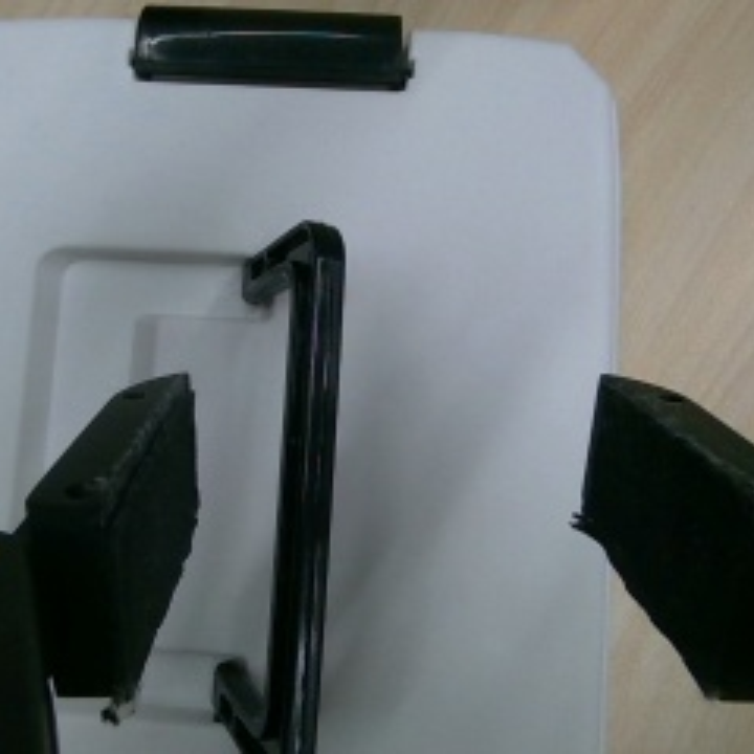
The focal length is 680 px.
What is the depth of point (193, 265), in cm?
16.9
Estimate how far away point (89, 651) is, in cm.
7.4
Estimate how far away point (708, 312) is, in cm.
18.8
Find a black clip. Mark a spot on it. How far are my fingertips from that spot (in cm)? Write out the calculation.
Where the fingertips would meet: at (391, 422), depth ≈ 11.4 cm
Black clip: at (271, 45), depth ≈ 16.8 cm
Forward = object depth − fingertip depth = 16.8 − 11.4 = 5.4 cm
Right of the fingertips ≈ -2.5 cm
Down from the fingertips ≈ -8.9 cm
Distance = √(forward² + right² + down²) = √(5.4² + (-2.5)² + (-8.9)²) = 10.7 cm
